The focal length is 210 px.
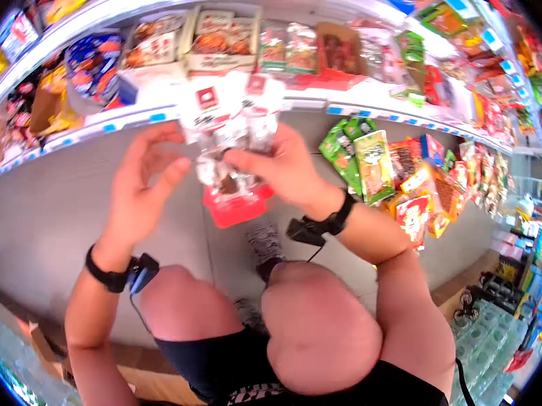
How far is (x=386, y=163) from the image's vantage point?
668 millimetres

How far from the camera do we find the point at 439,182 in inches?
27.56

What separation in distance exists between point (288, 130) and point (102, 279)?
0.31 m

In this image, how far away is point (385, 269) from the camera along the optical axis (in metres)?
0.31

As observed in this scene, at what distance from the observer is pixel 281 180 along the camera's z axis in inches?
9.68

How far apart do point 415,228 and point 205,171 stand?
808mm

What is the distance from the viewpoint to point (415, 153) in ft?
2.35

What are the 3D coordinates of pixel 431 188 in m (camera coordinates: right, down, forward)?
(0.661, -0.054, 0.662)

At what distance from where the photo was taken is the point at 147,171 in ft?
0.76

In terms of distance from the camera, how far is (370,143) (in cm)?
63.7

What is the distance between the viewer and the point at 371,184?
0.68m

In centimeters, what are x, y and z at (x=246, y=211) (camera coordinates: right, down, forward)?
(-3.3, 1.1, 27.0)

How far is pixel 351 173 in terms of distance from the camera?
2.171 feet

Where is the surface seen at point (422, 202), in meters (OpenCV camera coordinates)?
(0.595, 0.003, 0.657)

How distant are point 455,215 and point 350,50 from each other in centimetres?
86.1

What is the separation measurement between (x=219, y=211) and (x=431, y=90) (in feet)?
2.51
